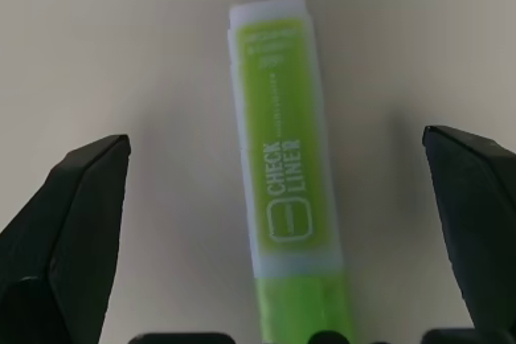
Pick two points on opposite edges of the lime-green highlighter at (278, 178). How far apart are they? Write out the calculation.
True size ≈ 2.4 cm
Opposite edges: (244, 183), (330, 172)
Apparent size = √((330 - 244)² + (183 - 172)²) = 87 px
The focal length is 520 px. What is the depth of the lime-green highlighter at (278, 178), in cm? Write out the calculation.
Distance = focal length × true size / apparent size = 520 × 2.4 / 87 = 14.3 cm
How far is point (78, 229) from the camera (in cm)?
9.1
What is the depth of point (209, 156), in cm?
16.4
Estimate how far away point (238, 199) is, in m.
0.161
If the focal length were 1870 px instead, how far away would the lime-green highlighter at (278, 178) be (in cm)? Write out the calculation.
Distance = focal length × true size / apparent size = 1870 × 2.4 / 87 = 51.6 cm
